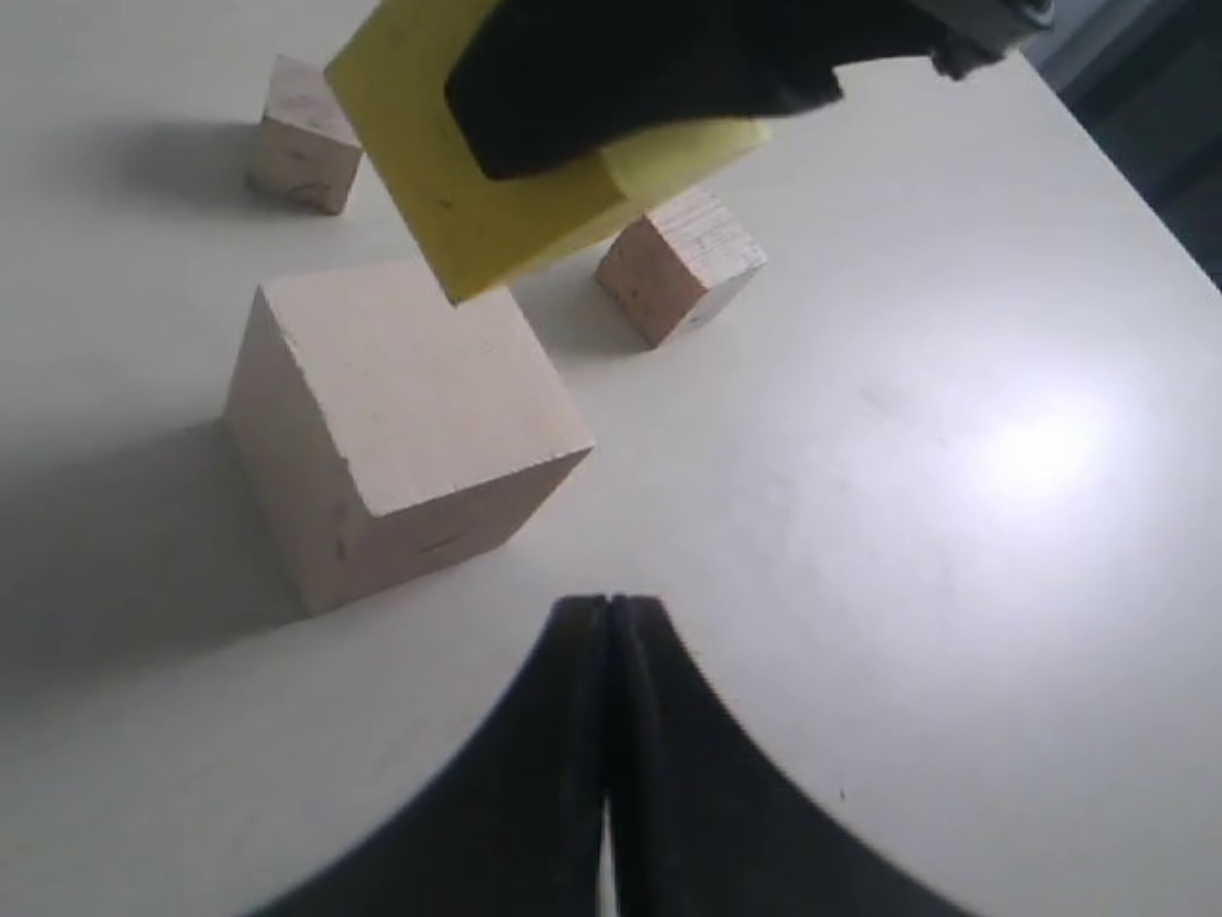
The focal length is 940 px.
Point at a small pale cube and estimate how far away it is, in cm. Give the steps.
Pixel: (684, 258)
Edge pixels: (622, 309), (735, 222)
Size in pixels = √((735 - 622)² + (309 - 222)²) = 143 px
Real size ≈ 6.7 cm
Distance from the camera = focal length · real size / size in pixels = 940 · 6.7 / 143 = 44.0 cm
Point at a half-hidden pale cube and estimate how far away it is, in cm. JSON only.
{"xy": [405, 425], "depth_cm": 26.9}
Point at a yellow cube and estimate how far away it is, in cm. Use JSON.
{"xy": [482, 230], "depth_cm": 19.0}
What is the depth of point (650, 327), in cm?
44.3
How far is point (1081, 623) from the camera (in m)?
0.483
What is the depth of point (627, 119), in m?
0.148
